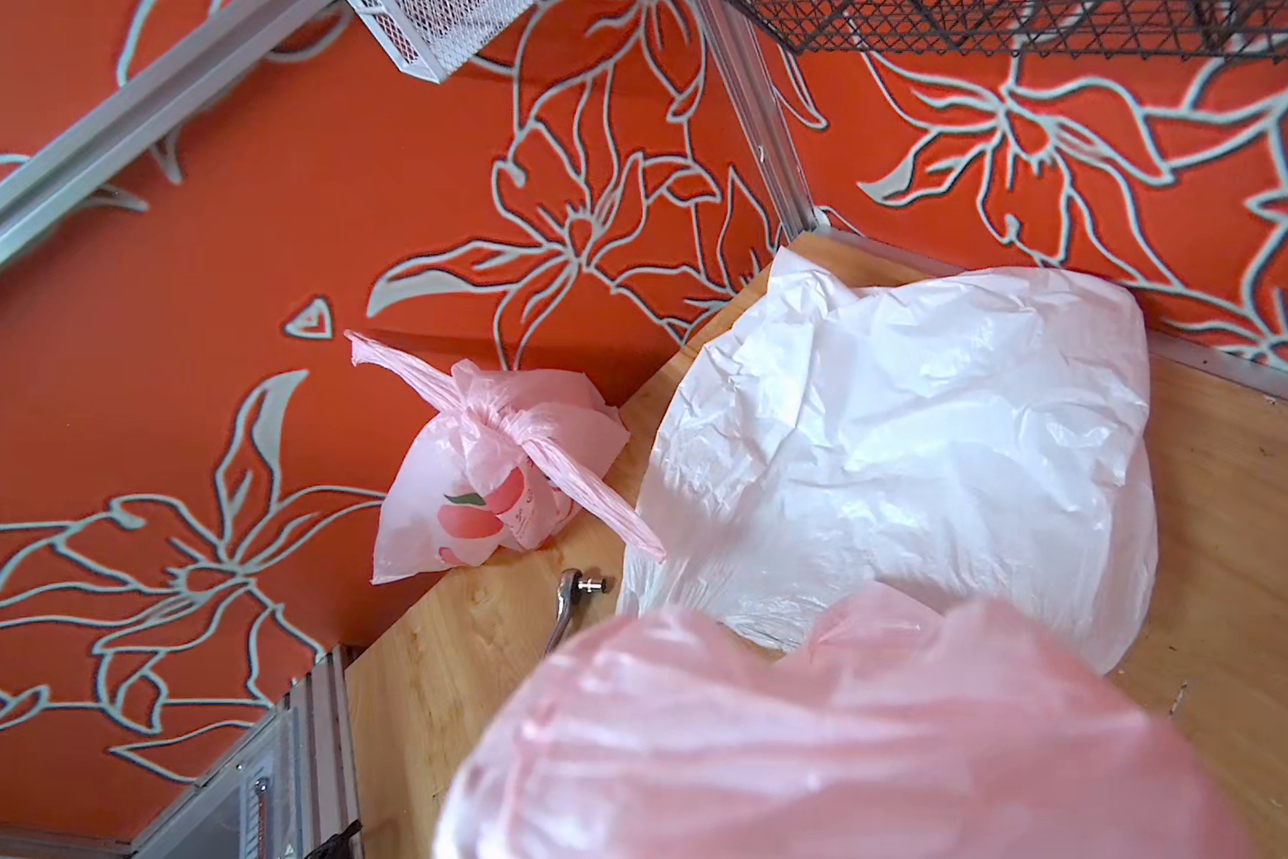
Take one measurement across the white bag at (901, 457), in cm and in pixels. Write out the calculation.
Physical span ≈ 35.5 cm
Edge pixels: (656, 440), (1148, 475)
Span in the image = √((1148 - 656)² + (475 - 440)²) = 493 px
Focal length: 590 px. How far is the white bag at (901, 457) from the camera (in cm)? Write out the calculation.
Depth = focal length × physical span / span in the image = 590 × 35.5 / 493 = 42.5 cm
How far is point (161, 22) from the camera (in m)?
0.410
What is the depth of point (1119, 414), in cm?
36.7
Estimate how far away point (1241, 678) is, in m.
0.315
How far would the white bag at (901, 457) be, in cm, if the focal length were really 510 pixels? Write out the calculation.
Depth = focal length × physical span / span in the image = 510 × 35.5 / 493 = 36.7 cm
